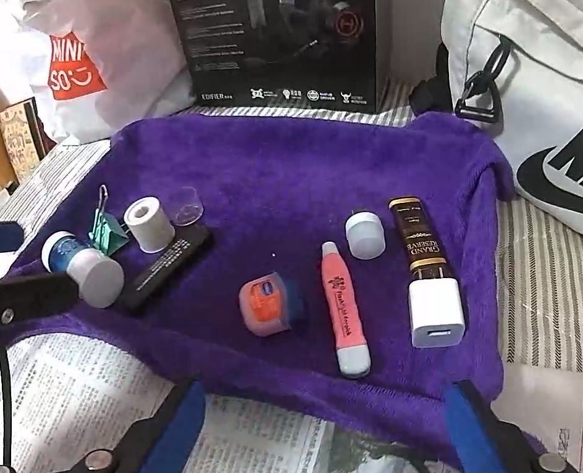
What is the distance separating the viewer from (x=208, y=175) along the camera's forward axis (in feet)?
1.065

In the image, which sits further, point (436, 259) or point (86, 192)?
point (86, 192)

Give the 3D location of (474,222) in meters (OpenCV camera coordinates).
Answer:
(0.114, -0.011, 0.220)

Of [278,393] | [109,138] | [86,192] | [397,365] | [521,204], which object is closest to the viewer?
[278,393]

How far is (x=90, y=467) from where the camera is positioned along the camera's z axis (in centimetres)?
6.5

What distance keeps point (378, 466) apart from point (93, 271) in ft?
0.679

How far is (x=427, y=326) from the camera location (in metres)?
0.174

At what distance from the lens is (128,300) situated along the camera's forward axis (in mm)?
234

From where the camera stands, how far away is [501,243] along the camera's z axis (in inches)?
9.37

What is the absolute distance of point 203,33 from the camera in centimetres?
35.4

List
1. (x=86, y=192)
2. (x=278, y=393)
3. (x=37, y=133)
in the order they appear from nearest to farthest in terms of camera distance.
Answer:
1. (x=278, y=393)
2. (x=86, y=192)
3. (x=37, y=133)

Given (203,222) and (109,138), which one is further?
(109,138)

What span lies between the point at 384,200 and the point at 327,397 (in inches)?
6.36

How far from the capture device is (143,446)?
7.3 centimetres

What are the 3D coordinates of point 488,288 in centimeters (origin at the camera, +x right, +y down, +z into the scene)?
(10.1, 2.5, 17.6)

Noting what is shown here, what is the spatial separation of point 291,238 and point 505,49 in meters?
0.199

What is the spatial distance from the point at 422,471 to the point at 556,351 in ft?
0.357

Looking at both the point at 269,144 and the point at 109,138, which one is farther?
the point at 109,138

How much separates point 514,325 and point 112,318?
23.8 cm

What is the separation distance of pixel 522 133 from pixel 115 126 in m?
0.417

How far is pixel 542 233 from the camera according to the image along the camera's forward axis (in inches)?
9.38

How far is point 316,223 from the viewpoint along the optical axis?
0.870ft

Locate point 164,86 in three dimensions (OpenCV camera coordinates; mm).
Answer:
(-149, -177, 404)
